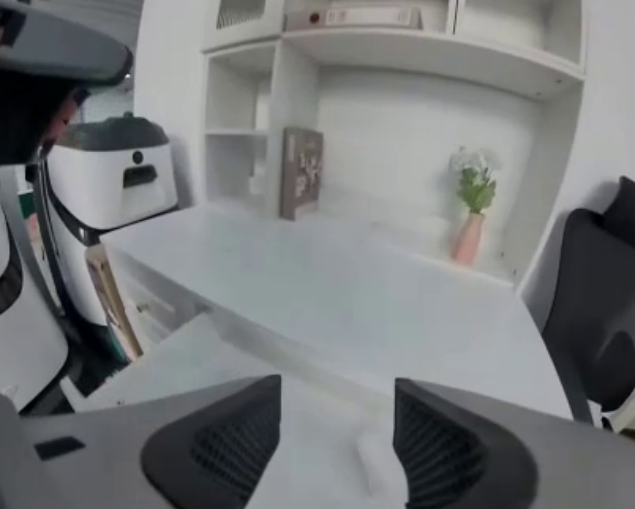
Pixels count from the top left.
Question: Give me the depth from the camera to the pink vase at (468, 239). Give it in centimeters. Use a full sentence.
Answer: Judging by eye, the pink vase at (468, 239) is 53 centimetres from the camera.

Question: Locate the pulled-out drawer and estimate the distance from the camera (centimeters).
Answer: (201, 358), 39 centimetres

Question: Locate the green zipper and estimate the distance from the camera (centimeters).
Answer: I'd need a view that shows the green zipper, and this one doesn't.

